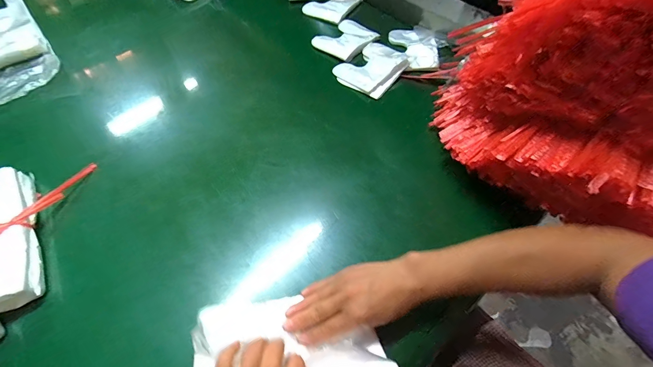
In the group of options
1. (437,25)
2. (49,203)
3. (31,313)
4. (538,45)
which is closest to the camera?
(538,45)

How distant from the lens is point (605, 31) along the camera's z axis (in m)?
0.276

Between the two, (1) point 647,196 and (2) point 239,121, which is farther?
(2) point 239,121

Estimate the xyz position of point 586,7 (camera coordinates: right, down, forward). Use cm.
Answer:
(23.4, -15.9, 29.1)

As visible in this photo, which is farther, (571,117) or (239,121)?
(239,121)

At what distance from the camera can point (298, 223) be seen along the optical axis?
18.07 inches

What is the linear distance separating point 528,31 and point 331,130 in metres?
0.312

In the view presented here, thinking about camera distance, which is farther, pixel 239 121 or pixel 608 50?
pixel 239 121

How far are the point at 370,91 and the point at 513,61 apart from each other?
0.273 m

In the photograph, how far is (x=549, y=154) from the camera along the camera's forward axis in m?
0.356

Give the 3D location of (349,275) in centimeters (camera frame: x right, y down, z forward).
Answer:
(2.6, 10.8, 37.5)

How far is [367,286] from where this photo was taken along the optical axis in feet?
1.157

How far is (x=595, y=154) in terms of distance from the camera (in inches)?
12.52

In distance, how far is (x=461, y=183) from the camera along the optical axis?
0.494m

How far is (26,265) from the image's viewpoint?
1.331 ft

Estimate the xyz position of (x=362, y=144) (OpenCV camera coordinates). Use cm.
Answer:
(6.2, -6.8, 55.3)

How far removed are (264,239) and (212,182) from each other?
126 millimetres

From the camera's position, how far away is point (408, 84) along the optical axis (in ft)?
2.035

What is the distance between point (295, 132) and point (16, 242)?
40.7 centimetres

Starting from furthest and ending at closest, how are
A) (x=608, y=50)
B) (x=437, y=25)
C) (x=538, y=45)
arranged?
(x=437, y=25), (x=538, y=45), (x=608, y=50)

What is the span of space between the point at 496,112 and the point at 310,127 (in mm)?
287

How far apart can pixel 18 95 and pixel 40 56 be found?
116 mm

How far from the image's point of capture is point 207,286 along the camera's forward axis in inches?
16.73
